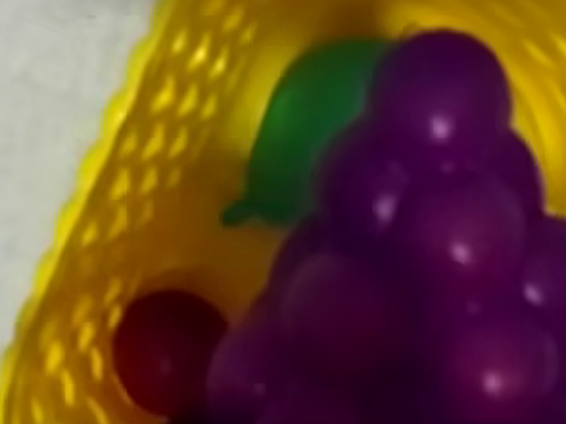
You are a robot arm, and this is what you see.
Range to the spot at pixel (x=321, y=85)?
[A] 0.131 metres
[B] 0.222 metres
[B] 0.222 metres
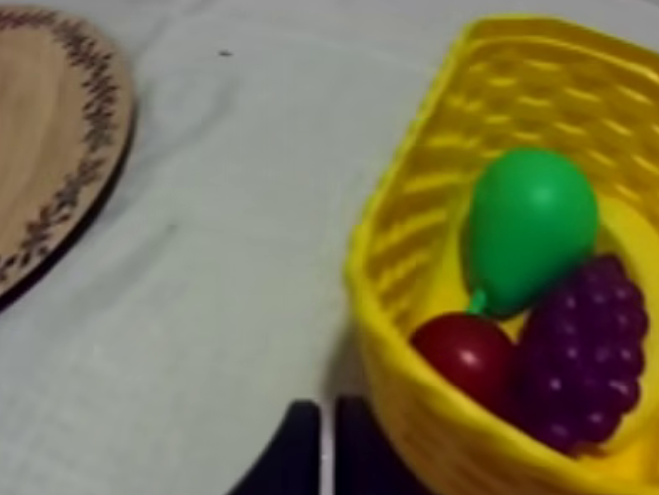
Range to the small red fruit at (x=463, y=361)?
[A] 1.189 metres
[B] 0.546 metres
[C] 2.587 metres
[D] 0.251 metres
[D] 0.251 metres
